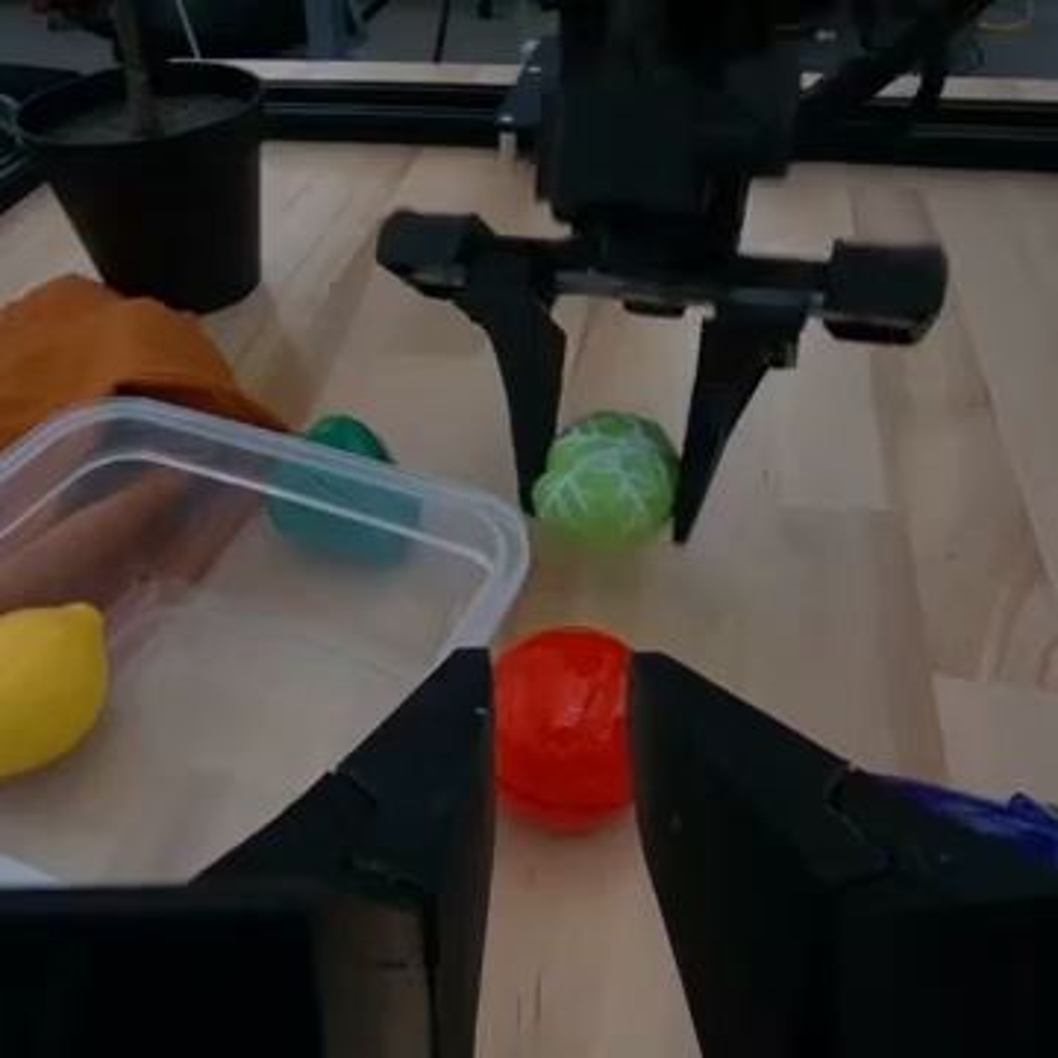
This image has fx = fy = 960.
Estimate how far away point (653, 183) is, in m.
0.258
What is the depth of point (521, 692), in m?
0.257
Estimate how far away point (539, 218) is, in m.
0.571
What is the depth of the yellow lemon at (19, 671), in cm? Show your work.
Actual size: about 4.8 cm
Edge pixels: (19, 609), (19, 774)
Size in the image = 774 - 609 = 165 px
Depth = focal length * actual size / size in the image = 960 * 4.8 / 165 = 27.9 cm
